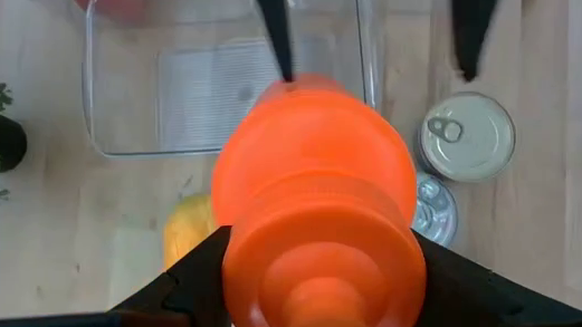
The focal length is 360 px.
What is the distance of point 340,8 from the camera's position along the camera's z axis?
40.7 centimetres

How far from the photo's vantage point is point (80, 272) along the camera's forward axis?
0.396 m

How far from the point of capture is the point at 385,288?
0.081 meters

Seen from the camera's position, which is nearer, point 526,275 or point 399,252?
point 399,252

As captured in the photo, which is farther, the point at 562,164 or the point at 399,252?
the point at 562,164

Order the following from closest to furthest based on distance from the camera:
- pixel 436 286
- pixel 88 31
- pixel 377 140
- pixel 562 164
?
pixel 436 286 → pixel 377 140 → pixel 88 31 → pixel 562 164

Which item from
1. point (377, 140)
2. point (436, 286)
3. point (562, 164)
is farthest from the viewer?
point (562, 164)

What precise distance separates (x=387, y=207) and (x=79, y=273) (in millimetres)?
420

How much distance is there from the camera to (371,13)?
404 mm

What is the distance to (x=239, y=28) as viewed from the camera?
41.3cm

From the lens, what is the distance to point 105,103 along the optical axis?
416mm

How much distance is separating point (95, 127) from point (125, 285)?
18.2cm

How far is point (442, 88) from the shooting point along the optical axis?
38.8cm

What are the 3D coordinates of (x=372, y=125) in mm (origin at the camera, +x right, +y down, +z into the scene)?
(27, -13, 122)

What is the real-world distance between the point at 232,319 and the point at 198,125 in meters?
0.344

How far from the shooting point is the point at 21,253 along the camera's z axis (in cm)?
40.4

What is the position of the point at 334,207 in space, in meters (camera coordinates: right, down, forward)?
(0.009, 0.009, 0.078)

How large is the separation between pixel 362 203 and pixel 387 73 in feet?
1.127

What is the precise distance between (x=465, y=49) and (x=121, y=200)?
37.2 cm

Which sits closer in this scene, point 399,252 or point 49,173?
point 399,252

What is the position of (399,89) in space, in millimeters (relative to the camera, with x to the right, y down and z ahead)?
(116, -79, 392)

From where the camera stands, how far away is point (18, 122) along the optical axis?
422mm

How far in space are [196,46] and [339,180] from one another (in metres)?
0.372
